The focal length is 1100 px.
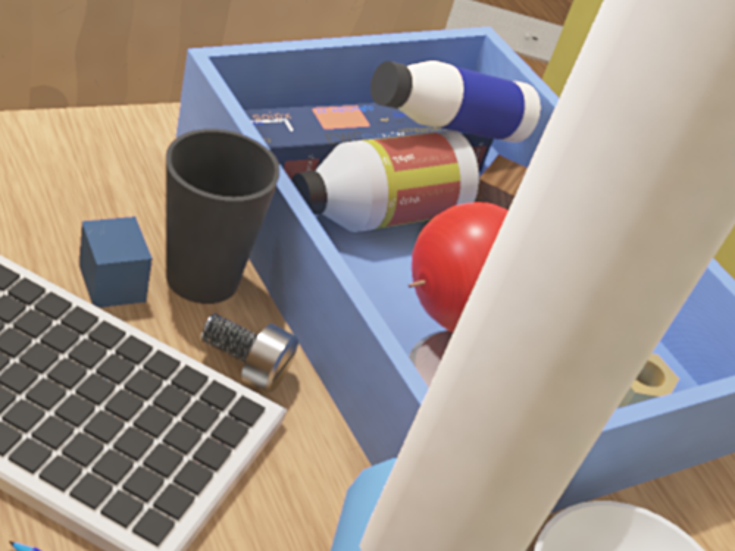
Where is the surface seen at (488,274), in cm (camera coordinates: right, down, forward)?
(3.2, 0.0, 29.4)

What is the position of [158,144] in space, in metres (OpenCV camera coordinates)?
(-0.153, -0.096, 0.806)

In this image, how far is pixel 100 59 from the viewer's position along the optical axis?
0.988 meters

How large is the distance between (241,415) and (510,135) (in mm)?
317

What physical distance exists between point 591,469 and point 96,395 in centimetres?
27.9

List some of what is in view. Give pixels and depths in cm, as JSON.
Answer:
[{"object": "bottle", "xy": [457, 99], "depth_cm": 76.1}, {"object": "bolt", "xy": [256, 351], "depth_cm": 63.2}]

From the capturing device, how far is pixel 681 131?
235 mm

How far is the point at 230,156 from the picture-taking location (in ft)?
2.249

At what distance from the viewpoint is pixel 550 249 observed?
0.878ft

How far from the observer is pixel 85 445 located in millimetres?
575

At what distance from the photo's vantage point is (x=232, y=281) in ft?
2.270

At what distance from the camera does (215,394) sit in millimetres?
622

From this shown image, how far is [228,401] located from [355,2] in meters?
0.552

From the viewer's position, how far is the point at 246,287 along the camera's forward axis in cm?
71.8
